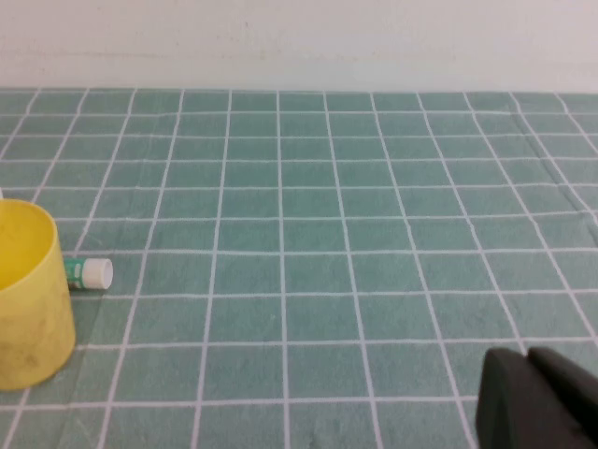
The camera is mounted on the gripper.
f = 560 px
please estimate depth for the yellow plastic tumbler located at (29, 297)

27.8 cm, roughly.

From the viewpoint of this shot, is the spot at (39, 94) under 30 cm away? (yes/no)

No.

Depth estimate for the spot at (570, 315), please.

It's roughly 38.1 cm from the lens.

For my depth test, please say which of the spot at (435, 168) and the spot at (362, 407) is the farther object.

The spot at (435, 168), by depth.

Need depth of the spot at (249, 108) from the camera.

Roughly 58.4 cm.

